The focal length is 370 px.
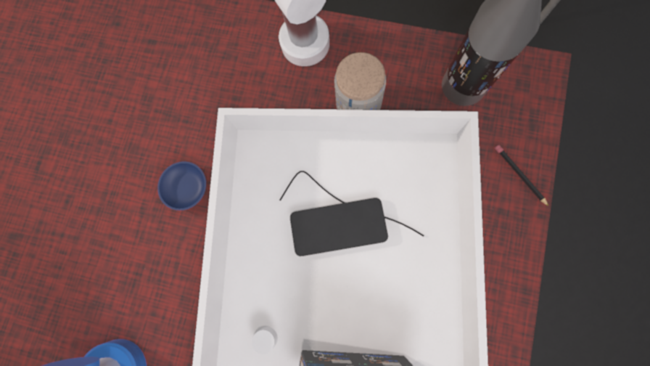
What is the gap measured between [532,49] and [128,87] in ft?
2.400

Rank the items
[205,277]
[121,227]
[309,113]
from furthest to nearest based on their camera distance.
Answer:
[121,227] > [309,113] > [205,277]

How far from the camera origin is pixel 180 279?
0.616 m

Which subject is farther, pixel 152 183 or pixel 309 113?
pixel 152 183

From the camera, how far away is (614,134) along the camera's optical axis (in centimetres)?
144.0

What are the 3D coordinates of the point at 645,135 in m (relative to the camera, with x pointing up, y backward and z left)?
(0.183, -1.432, -1.232)

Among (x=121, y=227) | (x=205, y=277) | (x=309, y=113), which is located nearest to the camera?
(x=205, y=277)

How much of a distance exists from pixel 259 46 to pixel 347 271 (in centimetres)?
43.5

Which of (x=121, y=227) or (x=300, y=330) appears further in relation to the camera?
(x=121, y=227)

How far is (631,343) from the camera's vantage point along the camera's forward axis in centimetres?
129.6

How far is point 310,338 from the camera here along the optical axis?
1.910 ft

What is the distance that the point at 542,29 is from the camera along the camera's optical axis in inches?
60.72

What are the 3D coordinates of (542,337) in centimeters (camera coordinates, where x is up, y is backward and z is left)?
(-54.6, -131.8, -77.2)

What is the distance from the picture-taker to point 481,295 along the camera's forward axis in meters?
0.511

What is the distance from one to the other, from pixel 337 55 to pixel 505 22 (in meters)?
0.306

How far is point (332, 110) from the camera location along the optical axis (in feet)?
1.891

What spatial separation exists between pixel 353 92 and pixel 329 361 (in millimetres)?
375

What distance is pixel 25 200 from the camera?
66.0cm

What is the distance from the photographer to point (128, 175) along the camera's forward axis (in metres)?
0.657

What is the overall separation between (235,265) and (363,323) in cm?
22.6

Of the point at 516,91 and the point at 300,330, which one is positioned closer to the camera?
the point at 300,330

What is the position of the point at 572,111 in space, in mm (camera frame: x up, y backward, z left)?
(282, -1468, -977)

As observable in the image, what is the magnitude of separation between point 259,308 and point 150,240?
220 mm
